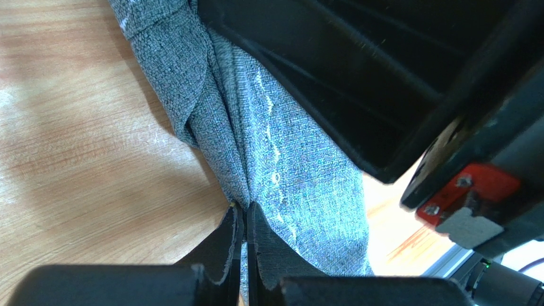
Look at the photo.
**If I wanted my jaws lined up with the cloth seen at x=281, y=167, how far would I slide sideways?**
For the cloth: 1.7 centimeters to the right.

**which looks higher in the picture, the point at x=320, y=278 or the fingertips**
In the picture, the fingertips appear higher than the point at x=320, y=278.

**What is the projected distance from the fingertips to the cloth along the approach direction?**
1.6 centimeters ahead.

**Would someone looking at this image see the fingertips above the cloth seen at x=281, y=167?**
No.

